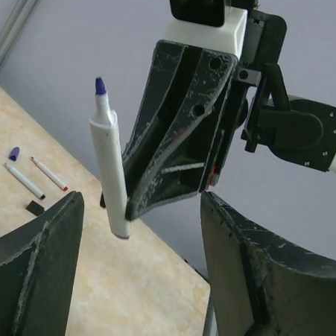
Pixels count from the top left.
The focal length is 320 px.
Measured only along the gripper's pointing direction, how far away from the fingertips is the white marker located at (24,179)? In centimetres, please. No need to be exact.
Projected onto the approach axis, the distance from the fingertips to the white marker located at (24,179) comes to 22 centimetres.

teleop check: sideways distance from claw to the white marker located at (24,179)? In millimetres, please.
The left-right offset of the white marker located at (24,179) with respect to the end effector is 188 millimetres left.

